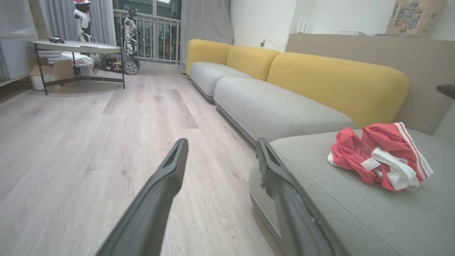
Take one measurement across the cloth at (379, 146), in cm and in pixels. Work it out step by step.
True span: about 16.0 cm
Opposite edges: (378, 123), (381, 184)
Span in the image = sqrt((381 - 378)^2 + (184 - 123)^2) = 61 px
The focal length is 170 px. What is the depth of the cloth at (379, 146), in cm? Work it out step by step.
Distance = focal length * true span / span in the image = 170 * 16.0 / 61 = 44.6 cm
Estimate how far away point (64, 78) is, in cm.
177.3
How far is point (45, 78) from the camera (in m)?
1.597
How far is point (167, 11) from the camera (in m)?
3.429
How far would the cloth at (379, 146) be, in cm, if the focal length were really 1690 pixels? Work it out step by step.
Distance = focal length * true span / span in the image = 1690 * 16.0 / 61 = 443.3 cm
